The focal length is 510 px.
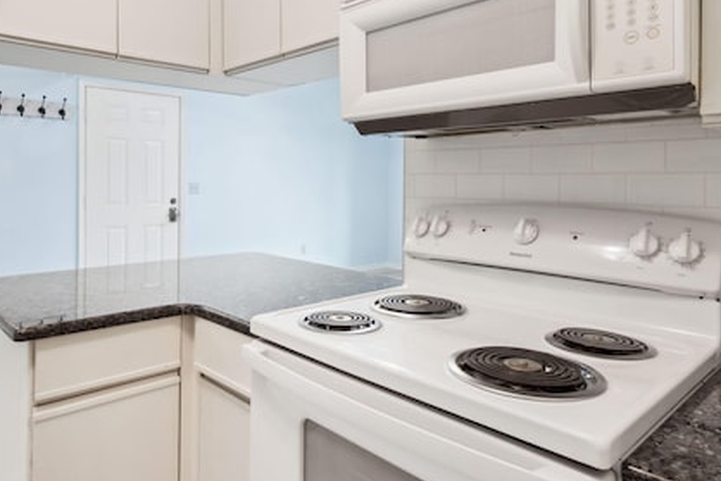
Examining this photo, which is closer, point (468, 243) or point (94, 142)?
point (468, 243)

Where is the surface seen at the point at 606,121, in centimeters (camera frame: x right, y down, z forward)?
(53, -27, 116)

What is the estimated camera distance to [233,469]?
1.33 meters

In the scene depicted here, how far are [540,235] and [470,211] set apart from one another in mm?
211

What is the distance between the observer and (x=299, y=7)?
1.53 meters

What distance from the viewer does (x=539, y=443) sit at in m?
0.73

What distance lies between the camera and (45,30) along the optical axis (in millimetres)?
1362

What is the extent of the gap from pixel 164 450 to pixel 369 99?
3.62 feet

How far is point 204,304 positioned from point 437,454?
2.69 feet

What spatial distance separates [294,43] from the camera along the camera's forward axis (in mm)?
1546

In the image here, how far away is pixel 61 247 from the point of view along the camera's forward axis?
4001 mm

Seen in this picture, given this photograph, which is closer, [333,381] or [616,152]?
[333,381]

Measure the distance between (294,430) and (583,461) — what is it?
55 centimetres

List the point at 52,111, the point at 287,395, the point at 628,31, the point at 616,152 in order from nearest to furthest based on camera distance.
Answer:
1. the point at 628,31
2. the point at 287,395
3. the point at 616,152
4. the point at 52,111

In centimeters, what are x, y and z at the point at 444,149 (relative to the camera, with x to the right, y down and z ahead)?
(25, -28, 157)

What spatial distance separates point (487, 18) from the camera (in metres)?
1.04

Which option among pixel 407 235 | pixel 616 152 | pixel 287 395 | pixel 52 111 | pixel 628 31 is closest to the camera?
pixel 628 31

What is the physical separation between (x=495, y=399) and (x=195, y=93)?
4.40m

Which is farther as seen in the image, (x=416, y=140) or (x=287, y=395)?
(x=416, y=140)

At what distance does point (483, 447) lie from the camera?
77 cm

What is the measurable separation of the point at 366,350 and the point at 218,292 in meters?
0.71

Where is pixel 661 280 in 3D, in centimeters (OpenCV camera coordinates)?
(61, 7, 113)

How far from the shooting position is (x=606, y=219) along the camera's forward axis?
123 centimetres
